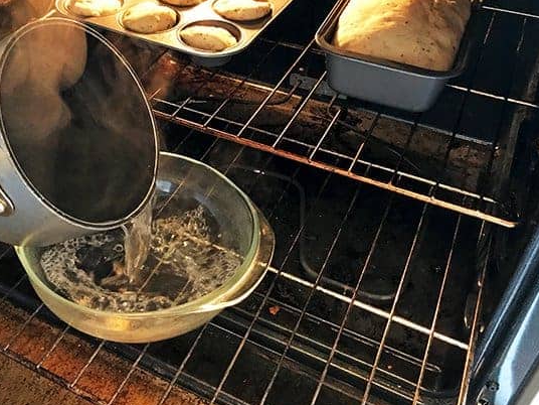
1. Tell me the distance from the viewpoint to the stainless steel pot.
[A] 2879 mm
[B] 857 mm
[C] 1571 mm
[B] 857 mm
2. Tell me the distance from the viewpoint to the muffin tin.
[A] 1048 mm
[B] 2233 mm
[A] 1048 mm
3. Tell me the distance from the viewpoint to the bread loaf pan at (387, 72).
[A] 1528 mm
[B] 911 mm
[B] 911 mm
4. Tell me the distance from the viewpoint to the muffin at (208, 37).
[A] 134 mm
[B] 508 mm
[C] 261 mm
[D] 991 mm
[D] 991 mm
5. Tell me the distance from the viewpoint to the glass bowl.
[A] 1529 mm
[B] 992 mm
[B] 992 mm
6. Tell me the distance from the viewpoint to the bread dough loaf at (405, 19).
[A] 936 mm
[B] 458 mm
[A] 936 mm
7. Estimate the distance between the camera and the surface at (511, 13).
[A] 1010 mm
[B] 633 mm
[A] 1010 mm
8. distance from camera to the surface at (119, 132)?
[A] 905 mm
[B] 2283 mm
[C] 1437 mm
[D] 570 mm
[A] 905 mm
